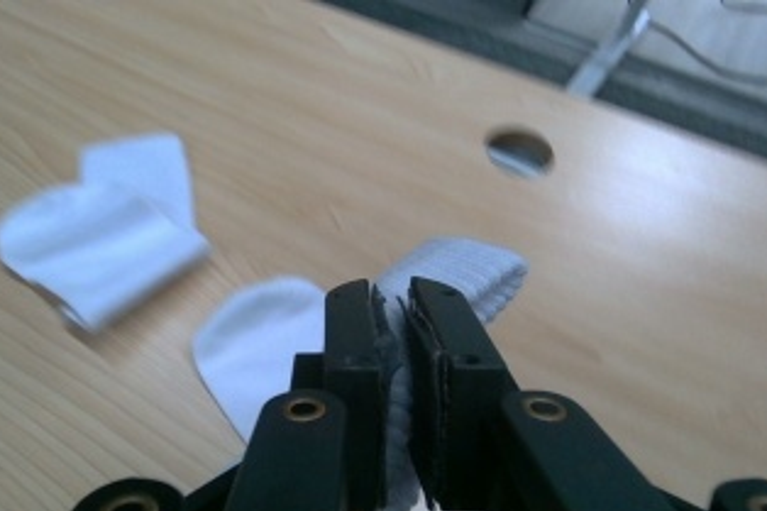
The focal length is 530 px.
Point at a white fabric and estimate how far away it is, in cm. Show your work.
Location: (98, 238)
Edge pixels: (30, 283), (186, 173)
Size in the image = √((186 - 30)² + (283 - 173)²) = 191 px
Real size ≈ 11.7 cm
Distance = focal length · real size / size in the image = 530 · 11.7 / 191 = 32.5 cm
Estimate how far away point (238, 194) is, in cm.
35.6
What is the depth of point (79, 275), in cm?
30.7
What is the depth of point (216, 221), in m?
0.344
